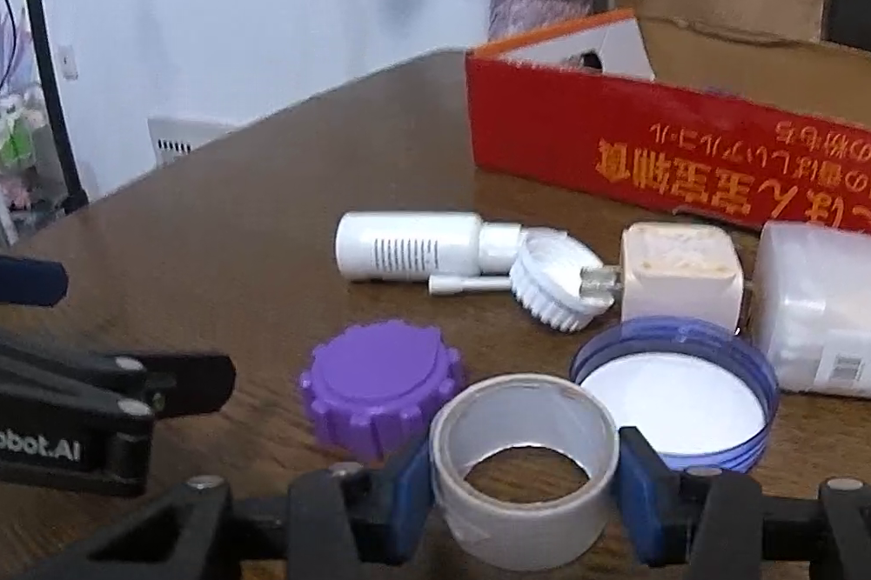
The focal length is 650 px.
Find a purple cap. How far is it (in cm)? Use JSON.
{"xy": [380, 383], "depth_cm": 19.8}
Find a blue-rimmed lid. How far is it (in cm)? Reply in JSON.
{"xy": [675, 396], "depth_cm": 21.1}
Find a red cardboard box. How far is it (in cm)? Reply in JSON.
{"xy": [767, 166], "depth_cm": 28.7}
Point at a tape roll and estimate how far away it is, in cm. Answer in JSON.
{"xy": [524, 466], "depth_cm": 18.8}
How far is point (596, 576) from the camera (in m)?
0.157
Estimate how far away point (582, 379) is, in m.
0.217
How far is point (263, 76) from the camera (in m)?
0.940
